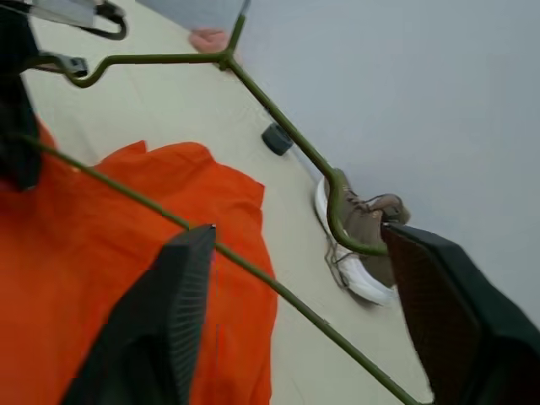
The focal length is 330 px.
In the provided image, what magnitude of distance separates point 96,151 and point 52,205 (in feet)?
0.304

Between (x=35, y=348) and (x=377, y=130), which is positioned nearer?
(x=35, y=348)

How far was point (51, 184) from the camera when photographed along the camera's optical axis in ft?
0.836

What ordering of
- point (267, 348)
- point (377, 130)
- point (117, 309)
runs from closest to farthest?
point (117, 309) → point (267, 348) → point (377, 130)

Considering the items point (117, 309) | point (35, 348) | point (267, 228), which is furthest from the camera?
point (267, 228)

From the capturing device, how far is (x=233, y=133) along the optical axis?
588mm

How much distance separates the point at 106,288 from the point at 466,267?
23.3cm

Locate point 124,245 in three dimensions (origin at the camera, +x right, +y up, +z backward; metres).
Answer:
(-0.113, -0.034, -0.265)

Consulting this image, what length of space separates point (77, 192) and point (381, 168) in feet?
1.860

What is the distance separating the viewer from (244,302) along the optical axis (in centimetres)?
30.5

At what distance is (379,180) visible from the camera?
0.678 m

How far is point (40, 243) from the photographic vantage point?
228 millimetres

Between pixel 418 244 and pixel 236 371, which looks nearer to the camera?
pixel 418 244

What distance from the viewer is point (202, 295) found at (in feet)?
0.268

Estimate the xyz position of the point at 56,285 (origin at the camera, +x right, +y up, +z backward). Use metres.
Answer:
(-0.140, -0.055, -0.219)

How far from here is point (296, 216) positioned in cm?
57.7

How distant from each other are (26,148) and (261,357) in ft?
0.771

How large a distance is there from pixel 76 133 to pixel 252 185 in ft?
0.779

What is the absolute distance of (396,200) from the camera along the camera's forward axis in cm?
56.4

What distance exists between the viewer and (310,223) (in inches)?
23.72

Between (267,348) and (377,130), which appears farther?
(377,130)

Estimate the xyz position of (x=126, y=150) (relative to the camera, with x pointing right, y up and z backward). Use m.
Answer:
(-0.142, 0.054, -0.337)

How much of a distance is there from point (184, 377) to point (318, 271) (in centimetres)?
46.6
